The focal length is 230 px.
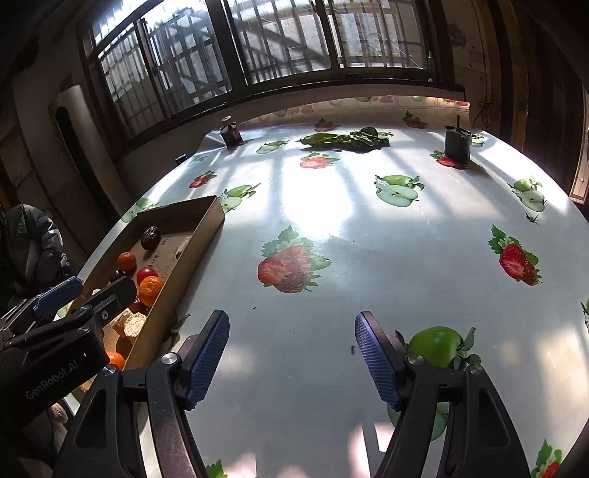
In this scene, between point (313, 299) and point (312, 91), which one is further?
point (312, 91)

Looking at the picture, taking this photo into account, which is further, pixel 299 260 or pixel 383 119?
pixel 383 119

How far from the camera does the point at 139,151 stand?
55.84 inches

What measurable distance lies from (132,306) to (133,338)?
0.048m

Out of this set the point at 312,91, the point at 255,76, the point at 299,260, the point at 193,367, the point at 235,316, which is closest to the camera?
the point at 193,367

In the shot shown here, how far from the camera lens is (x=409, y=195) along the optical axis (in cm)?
27.2

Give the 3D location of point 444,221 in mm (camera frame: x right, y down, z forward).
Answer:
(183, -38, 223)

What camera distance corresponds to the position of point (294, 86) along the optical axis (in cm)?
103.3

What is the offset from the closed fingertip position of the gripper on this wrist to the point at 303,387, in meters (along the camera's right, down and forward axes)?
(0.008, 0.060, 0.013)

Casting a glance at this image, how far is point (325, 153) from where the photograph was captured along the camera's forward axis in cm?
42.5

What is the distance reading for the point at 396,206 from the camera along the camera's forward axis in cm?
26.1

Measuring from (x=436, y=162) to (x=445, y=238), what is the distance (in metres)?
0.217

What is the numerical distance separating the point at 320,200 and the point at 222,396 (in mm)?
258

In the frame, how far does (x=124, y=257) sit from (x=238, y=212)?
0.192 metres

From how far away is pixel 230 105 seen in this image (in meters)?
1.139

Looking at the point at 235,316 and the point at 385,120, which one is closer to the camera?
the point at 235,316

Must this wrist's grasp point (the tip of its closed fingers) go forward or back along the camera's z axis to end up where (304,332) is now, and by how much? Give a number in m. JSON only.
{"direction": "forward", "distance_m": 0.045}

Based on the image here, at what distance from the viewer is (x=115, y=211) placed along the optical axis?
146.4 cm

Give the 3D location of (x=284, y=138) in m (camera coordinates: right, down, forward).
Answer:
(-0.017, -0.321, 0.571)

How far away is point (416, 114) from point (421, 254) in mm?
555

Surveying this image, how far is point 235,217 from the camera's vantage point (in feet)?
1.056

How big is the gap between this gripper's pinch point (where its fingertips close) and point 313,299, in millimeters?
69

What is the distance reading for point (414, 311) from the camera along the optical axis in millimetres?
163

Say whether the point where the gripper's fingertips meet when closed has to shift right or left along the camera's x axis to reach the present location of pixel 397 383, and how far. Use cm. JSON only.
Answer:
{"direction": "right", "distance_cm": 3.7}

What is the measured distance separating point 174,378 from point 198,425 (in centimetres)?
11.4

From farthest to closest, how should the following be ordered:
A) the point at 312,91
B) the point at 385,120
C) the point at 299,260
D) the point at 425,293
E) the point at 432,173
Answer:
1. the point at 312,91
2. the point at 385,120
3. the point at 432,173
4. the point at 299,260
5. the point at 425,293

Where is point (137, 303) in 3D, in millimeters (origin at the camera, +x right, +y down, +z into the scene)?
(-175, 57, 210)
